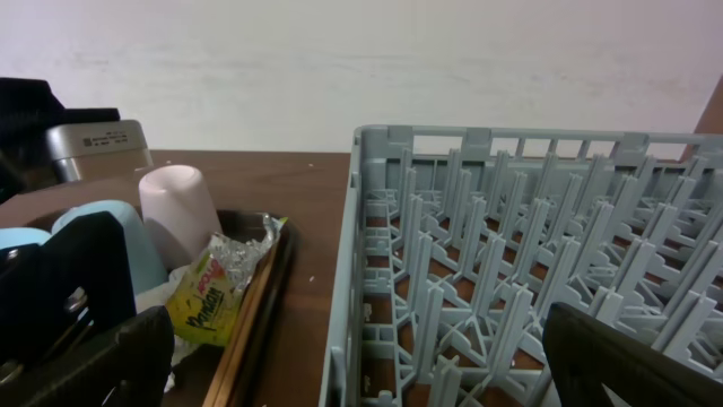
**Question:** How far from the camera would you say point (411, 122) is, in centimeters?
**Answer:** around 58.7 cm

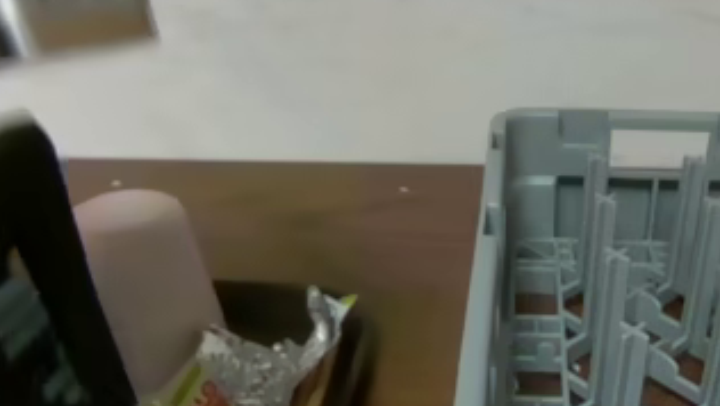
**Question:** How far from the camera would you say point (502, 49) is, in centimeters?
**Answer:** around 56.8 cm

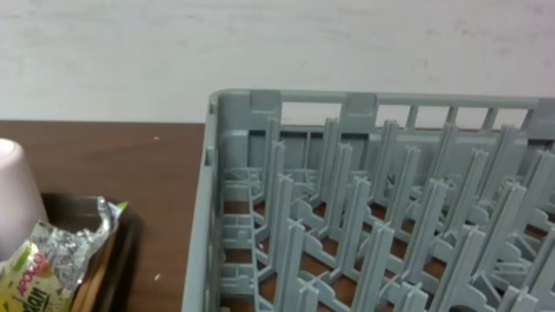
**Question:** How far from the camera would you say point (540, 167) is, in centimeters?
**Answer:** around 40.7 cm

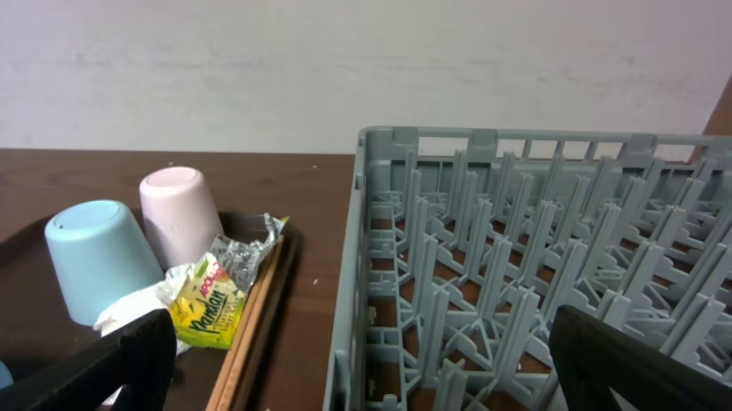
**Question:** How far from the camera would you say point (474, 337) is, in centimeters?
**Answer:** around 28.7 cm

